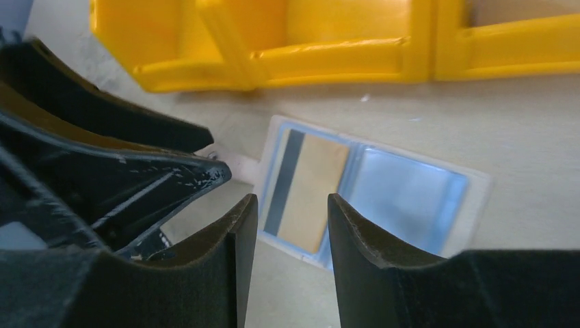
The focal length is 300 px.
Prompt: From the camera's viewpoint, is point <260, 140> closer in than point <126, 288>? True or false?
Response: False.

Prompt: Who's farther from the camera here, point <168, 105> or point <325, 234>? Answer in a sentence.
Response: Point <168, 105> is further.

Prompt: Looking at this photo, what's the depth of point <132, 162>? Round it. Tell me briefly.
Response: 0.15 metres.

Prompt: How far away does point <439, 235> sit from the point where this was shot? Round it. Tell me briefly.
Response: Close to 0.19 metres.

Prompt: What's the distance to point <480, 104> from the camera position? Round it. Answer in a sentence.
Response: It's 0.18 metres away.

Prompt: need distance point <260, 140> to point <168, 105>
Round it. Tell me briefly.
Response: Looks like 0.12 metres.

